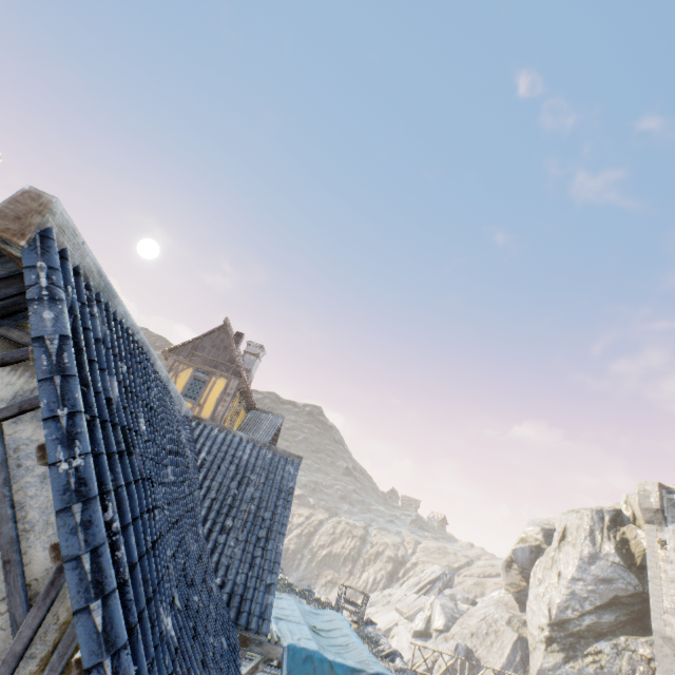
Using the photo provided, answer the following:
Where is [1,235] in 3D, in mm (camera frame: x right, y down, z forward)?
(-1641, -497, 1648)

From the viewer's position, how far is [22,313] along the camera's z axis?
2293mm

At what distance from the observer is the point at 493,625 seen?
34.3 meters

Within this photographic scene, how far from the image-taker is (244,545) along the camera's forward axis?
6.62 metres

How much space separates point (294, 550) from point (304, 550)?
2475 mm

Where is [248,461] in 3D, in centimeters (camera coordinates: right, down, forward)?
(-219, 304, 829)

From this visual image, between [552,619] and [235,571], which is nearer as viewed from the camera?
[235,571]

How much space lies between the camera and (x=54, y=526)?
6.53 feet

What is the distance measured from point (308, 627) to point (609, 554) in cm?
3198

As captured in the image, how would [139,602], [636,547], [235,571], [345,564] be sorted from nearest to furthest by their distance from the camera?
[139,602] < [235,571] < [636,547] < [345,564]

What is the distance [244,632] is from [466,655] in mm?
38939

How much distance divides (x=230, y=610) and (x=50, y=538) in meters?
5.01

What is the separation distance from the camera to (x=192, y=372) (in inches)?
729

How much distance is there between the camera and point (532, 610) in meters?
31.0

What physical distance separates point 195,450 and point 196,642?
5222mm

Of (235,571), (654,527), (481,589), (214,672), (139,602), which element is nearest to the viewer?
(139,602)

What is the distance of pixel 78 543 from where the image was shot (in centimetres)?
142

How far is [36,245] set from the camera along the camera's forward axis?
1701 mm

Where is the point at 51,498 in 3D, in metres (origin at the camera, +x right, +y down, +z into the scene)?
(-1.72, 0.97, 2.03)

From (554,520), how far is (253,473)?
44020mm

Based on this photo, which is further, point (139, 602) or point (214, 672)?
point (214, 672)

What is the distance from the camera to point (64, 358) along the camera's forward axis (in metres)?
1.61

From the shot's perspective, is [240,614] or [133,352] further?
[240,614]
